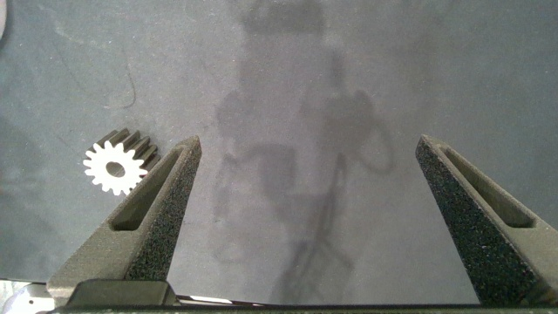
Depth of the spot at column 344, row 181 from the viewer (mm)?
~276mm
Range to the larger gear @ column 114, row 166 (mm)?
~236mm
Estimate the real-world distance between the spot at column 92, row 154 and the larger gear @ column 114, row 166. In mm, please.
~18mm
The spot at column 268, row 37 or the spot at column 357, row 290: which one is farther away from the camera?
the spot at column 357, row 290
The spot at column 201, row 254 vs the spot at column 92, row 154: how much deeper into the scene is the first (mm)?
~88mm
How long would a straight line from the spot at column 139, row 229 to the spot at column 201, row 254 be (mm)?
~258mm
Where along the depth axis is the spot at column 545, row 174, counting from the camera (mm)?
~276mm
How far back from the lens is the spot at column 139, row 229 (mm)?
~76mm
